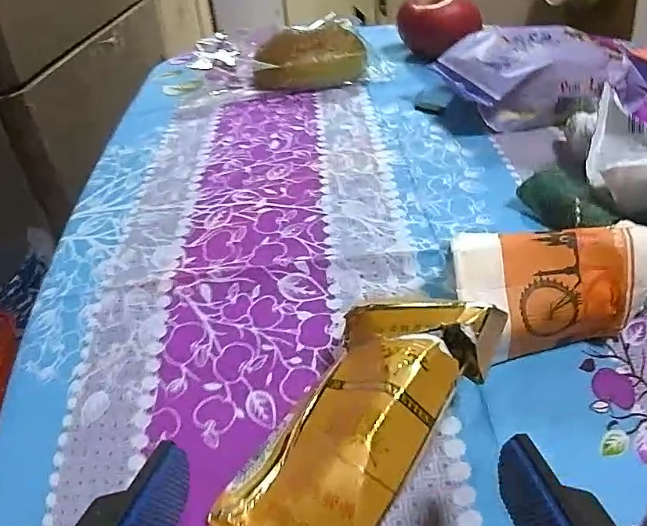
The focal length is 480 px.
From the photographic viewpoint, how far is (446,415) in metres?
0.16

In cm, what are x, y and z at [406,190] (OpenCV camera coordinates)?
(4.4, -4.0, 25.7)

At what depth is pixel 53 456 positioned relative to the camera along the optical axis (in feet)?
0.51

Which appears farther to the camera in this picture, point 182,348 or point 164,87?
point 164,87

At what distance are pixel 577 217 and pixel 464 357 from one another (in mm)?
113

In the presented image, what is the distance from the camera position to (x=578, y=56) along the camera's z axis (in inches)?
11.41

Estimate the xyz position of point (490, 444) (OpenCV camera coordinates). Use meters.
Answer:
(0.057, 0.060, 0.147)

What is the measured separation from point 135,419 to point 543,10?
5.396ft

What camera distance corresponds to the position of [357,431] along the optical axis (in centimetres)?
11.9

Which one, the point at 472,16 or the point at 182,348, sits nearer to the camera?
the point at 182,348

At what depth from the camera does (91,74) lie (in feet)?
2.06

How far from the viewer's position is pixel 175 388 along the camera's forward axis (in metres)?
0.18

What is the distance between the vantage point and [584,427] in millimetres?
146

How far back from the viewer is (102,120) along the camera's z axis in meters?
0.67

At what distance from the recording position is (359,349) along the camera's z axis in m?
0.14

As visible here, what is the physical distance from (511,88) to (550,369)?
0.19m

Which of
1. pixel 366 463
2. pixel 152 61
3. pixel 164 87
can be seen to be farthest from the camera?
pixel 152 61

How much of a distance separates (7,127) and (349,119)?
1.518ft

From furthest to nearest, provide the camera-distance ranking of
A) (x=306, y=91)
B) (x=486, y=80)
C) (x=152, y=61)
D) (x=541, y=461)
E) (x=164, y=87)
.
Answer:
1. (x=152, y=61)
2. (x=164, y=87)
3. (x=306, y=91)
4. (x=486, y=80)
5. (x=541, y=461)

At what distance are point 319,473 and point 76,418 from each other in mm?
114

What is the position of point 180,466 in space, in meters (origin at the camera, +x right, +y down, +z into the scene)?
(-0.037, 0.051, 0.112)

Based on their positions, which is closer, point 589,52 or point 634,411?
point 634,411

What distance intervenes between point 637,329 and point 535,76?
0.18 meters
